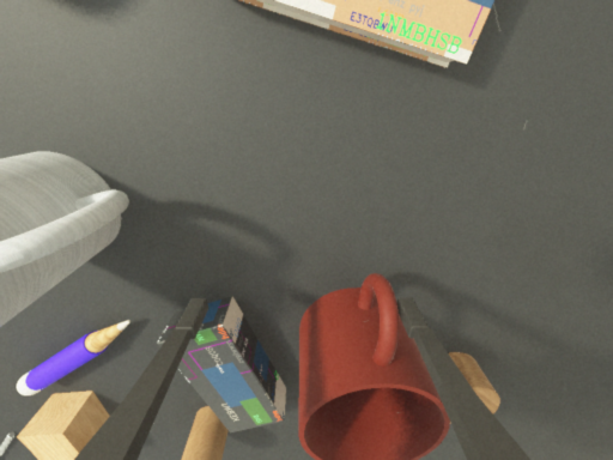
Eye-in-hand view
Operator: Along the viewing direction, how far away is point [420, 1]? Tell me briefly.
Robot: Close to 116 mm.
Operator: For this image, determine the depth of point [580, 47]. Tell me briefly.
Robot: 141 mm from the camera.
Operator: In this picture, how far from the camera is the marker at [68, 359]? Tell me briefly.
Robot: Estimated at 210 mm.
